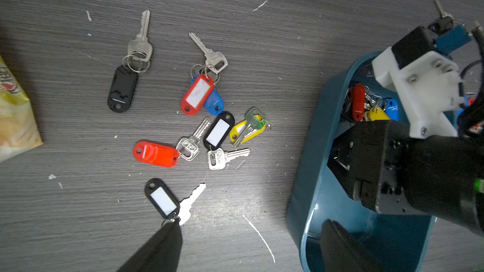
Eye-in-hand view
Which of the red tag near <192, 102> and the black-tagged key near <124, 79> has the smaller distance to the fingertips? The red tag
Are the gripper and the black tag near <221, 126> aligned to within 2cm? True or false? False
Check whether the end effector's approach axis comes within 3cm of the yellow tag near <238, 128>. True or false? True
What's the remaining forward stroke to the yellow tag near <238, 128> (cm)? 14cm
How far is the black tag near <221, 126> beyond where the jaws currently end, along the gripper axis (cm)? 14cm
